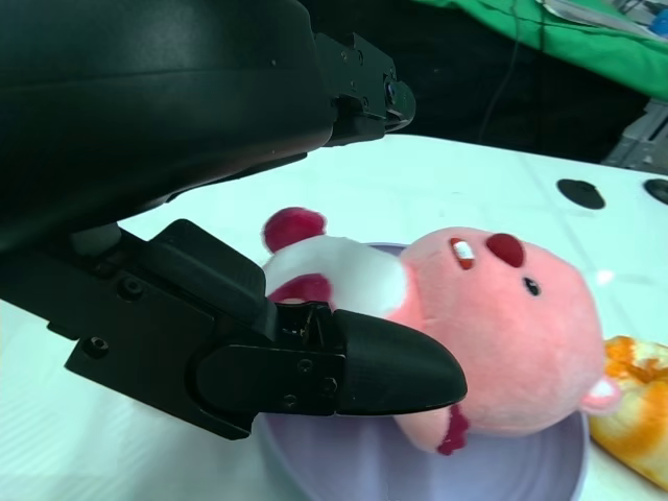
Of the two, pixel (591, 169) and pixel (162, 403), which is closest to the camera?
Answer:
Pixel (162, 403)
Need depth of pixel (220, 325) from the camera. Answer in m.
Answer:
0.091 meters
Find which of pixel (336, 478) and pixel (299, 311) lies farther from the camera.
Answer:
Pixel (336, 478)
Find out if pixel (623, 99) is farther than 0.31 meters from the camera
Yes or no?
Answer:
Yes
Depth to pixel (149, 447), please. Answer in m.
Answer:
0.207 meters
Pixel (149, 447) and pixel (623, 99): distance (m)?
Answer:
0.916 meters
